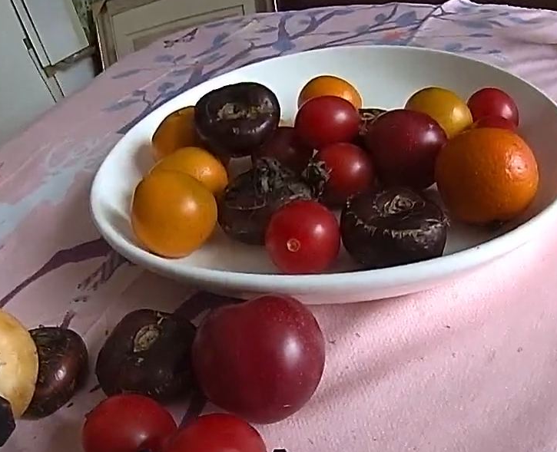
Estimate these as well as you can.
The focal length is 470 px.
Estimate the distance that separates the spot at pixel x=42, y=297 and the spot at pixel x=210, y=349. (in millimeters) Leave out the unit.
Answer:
146
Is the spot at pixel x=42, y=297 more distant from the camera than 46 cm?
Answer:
No
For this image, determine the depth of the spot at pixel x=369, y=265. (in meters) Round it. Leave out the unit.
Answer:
0.17
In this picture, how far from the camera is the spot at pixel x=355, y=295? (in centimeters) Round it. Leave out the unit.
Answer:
15
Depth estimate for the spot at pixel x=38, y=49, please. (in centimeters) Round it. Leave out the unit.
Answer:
135
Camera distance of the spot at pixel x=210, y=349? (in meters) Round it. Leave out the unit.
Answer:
0.14
